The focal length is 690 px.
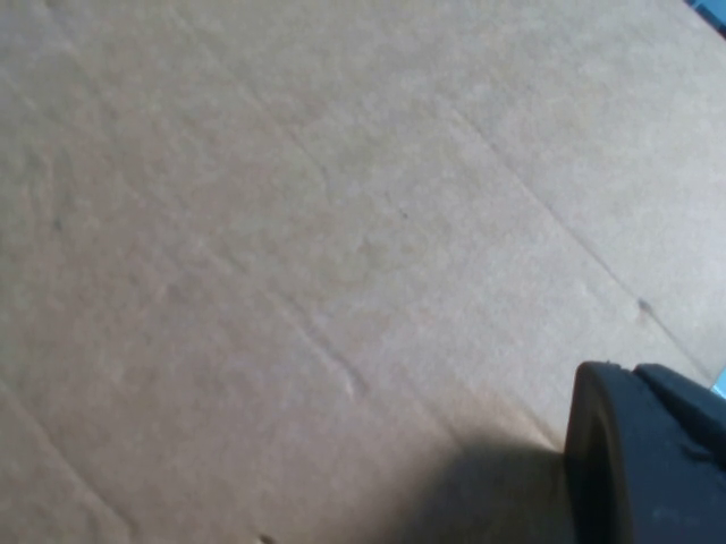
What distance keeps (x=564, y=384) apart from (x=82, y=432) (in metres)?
0.12

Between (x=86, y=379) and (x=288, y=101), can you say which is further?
(x=288, y=101)

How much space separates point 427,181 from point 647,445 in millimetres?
126

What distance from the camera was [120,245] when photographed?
0.537 ft

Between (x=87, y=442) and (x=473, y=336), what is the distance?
9.8cm

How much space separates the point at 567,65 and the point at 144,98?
0.495 ft

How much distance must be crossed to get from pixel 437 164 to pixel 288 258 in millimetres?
60

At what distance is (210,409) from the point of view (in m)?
0.15

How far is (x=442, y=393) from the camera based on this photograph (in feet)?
0.57

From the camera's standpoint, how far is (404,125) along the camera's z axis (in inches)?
8.33

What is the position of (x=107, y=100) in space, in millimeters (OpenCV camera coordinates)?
(-65, -47, 181)

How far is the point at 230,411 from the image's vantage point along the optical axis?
0.506 ft

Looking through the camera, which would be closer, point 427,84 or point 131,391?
point 131,391

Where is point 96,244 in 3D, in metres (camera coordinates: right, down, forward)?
(-0.061, -0.009, 0.162)

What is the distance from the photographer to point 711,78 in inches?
10.95

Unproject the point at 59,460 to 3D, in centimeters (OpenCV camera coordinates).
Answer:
(-5.9, 3.6, 13.8)

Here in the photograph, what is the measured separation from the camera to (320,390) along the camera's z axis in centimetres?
16.4

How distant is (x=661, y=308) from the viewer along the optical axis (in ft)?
0.69

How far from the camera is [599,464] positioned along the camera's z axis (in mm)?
100

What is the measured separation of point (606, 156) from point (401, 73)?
0.247 feet

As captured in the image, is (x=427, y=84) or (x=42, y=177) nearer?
(x=42, y=177)
